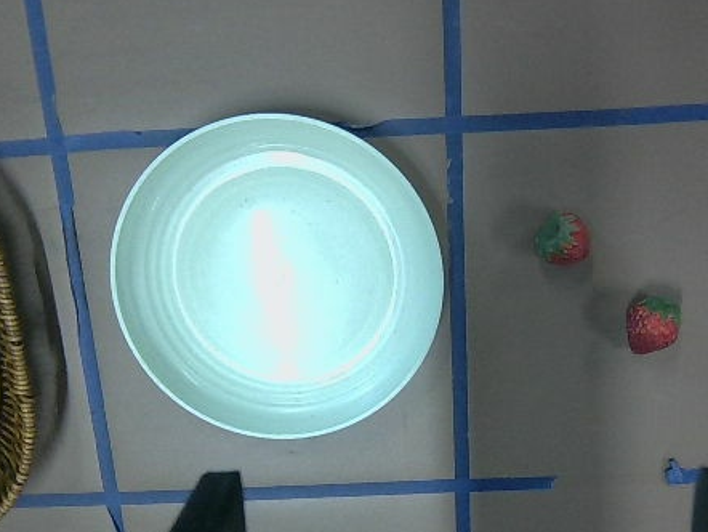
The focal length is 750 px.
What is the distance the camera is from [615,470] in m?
0.486

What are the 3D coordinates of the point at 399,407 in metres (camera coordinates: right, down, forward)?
(0.030, 0.093, 0.488)

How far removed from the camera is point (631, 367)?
1.541 ft

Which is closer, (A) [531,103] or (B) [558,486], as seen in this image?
(A) [531,103]

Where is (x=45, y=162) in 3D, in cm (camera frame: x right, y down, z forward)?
(-18.4, -6.2, 47.0)

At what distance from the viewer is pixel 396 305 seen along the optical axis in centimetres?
46.1

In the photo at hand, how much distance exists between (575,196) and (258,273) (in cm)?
19.9

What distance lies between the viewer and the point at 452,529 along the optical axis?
50.4 centimetres

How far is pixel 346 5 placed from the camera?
43.6 centimetres

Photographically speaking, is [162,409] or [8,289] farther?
[162,409]

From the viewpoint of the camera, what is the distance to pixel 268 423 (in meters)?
0.474

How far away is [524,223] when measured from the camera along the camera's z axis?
1.493 ft

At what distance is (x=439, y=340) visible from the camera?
0.475 metres

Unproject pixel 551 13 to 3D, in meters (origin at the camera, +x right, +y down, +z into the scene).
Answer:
(0.113, -0.143, 0.427)

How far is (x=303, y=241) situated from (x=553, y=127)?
16.4cm

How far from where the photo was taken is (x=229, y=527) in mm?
133

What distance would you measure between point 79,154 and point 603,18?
1.042 ft

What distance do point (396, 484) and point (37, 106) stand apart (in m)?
0.325

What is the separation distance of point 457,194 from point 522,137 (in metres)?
0.051

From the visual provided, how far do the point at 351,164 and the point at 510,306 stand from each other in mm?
133
